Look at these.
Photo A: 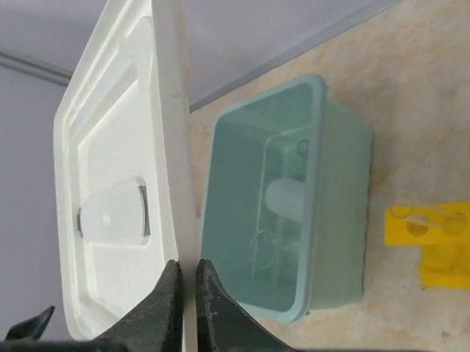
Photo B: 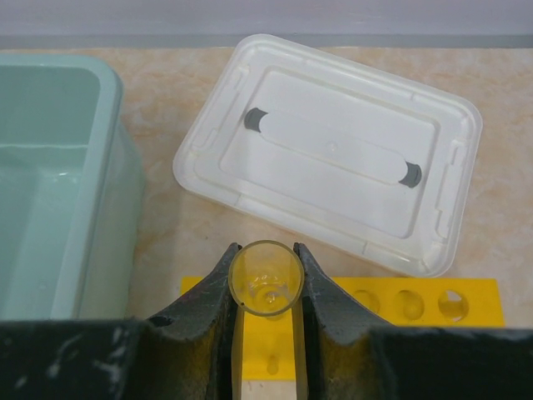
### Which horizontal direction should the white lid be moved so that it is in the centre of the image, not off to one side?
left

